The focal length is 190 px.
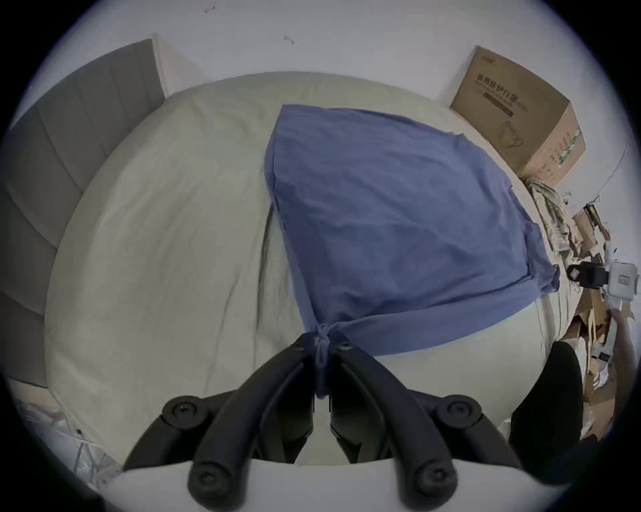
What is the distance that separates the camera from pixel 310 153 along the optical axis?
0.845 feet

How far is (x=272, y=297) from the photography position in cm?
16.8

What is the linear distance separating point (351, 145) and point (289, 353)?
0.313 m

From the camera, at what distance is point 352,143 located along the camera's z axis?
0.934 feet

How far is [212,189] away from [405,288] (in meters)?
0.260

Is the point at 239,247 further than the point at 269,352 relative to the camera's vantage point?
Yes

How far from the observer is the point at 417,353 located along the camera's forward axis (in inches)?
6.58

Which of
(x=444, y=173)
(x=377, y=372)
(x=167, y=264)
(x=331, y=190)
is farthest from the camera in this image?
(x=444, y=173)

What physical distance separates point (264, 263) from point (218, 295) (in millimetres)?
55

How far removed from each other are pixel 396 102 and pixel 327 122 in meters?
0.381

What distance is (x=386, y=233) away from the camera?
206 mm

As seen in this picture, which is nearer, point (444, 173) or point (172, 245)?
point (172, 245)

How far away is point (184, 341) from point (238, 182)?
0.197 metres

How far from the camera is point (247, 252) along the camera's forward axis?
0.181 metres

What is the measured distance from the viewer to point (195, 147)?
0.827 feet

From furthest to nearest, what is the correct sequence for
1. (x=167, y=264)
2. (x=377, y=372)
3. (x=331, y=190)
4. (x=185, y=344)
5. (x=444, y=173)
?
1. (x=444, y=173)
2. (x=331, y=190)
3. (x=167, y=264)
4. (x=185, y=344)
5. (x=377, y=372)

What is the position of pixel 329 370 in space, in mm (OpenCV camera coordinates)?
(5, 57, 85)

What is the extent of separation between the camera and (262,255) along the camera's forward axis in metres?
0.182

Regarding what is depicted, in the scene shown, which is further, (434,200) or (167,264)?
(434,200)

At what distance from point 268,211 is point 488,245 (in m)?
0.337

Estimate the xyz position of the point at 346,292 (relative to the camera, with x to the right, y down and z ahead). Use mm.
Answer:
(24, 33, 174)

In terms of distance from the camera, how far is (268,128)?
0.938 ft

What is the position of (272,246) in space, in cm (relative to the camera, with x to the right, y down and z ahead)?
(-4.9, -1.0, 18.7)
